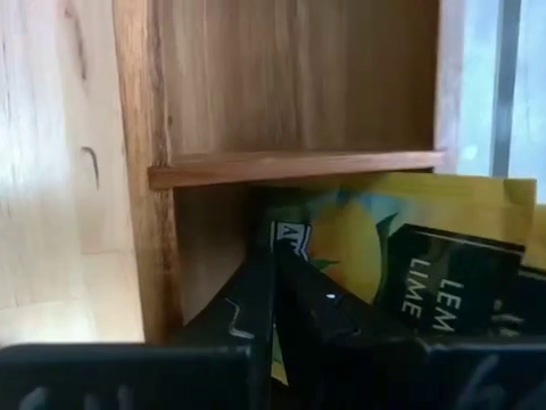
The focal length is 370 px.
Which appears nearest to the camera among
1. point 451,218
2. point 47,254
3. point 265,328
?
point 265,328

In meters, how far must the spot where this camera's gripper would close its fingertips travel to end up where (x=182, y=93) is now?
0.061

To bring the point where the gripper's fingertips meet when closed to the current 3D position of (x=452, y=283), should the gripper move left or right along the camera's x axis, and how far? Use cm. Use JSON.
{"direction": "right", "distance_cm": 3.7}

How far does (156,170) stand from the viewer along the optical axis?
0.239 ft

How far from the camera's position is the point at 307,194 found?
11.1 centimetres

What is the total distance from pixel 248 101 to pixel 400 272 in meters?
0.073

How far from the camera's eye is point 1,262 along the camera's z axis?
0.103 meters

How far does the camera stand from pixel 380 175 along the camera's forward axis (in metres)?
0.097

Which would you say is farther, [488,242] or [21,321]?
[21,321]

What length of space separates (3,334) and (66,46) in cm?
8.8

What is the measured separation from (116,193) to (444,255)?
92 mm

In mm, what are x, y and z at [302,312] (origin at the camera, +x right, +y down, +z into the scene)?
(6, 22, 75)

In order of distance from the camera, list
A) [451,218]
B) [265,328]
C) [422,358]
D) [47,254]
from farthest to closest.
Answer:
[47,254], [451,218], [265,328], [422,358]

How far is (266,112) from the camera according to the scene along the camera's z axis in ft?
0.419

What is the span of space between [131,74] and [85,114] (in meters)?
0.044

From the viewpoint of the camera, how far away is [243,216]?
0.427 ft

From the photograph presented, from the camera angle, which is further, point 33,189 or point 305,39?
point 305,39

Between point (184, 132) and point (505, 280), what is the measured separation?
94 millimetres

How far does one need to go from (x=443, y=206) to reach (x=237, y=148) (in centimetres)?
6.8

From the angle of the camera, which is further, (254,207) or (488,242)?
(254,207)

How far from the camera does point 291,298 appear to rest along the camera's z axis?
0.083 metres

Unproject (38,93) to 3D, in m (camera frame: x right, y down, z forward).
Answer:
(-0.067, -0.032, 0.100)

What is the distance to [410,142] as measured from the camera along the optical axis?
0.379 ft

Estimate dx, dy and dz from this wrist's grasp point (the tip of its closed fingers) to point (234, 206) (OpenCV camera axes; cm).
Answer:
(-1.5, -1.7, 1.9)

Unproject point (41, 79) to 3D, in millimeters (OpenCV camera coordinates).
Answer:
(-66, -36, 100)

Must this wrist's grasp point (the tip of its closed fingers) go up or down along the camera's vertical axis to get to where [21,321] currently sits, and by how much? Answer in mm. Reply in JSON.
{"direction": "down", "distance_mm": 18}

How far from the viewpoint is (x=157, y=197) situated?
0.074m
